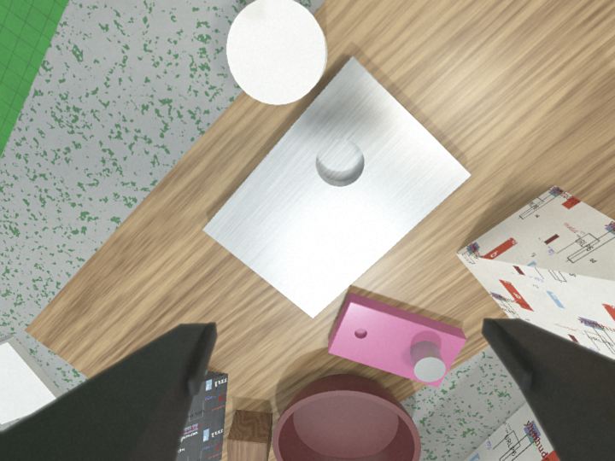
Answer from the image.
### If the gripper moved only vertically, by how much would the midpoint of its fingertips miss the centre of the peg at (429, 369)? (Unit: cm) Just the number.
14.5

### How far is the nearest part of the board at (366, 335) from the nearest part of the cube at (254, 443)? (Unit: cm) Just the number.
8.6

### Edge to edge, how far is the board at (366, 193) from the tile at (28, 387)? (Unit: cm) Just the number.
19.7

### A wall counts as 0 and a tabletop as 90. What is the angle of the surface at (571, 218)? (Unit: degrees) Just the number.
0

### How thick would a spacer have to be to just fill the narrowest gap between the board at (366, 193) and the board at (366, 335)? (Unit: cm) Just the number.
1.0

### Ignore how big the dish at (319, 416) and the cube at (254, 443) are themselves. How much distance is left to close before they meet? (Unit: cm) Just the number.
0.4

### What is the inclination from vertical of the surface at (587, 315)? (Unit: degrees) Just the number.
28

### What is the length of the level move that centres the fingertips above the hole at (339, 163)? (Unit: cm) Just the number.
0.5

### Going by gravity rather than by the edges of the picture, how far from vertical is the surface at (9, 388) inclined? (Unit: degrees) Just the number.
90

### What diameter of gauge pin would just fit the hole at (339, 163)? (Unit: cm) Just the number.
2.9

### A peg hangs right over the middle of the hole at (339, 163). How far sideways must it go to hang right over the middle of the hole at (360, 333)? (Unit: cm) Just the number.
12.2

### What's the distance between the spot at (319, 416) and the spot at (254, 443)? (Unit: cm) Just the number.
5.5

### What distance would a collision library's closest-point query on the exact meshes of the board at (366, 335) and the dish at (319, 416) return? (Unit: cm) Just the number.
1.3

